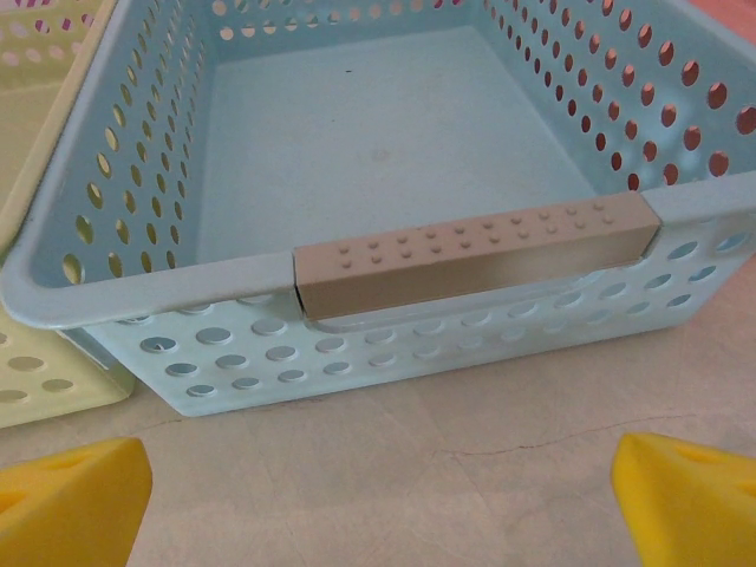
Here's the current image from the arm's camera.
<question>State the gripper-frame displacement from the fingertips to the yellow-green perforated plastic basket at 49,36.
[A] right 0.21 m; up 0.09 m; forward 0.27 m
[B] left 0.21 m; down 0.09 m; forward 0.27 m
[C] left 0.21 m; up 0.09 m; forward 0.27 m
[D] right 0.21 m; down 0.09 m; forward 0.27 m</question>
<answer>[C] left 0.21 m; up 0.09 m; forward 0.27 m</answer>
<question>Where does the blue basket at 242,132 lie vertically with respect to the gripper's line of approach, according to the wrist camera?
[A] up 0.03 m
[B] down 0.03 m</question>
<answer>[A] up 0.03 m</answer>
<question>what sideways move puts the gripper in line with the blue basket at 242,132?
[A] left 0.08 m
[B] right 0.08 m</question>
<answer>[A] left 0.08 m</answer>
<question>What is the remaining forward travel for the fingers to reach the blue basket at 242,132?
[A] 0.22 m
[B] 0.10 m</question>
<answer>[A] 0.22 m</answer>
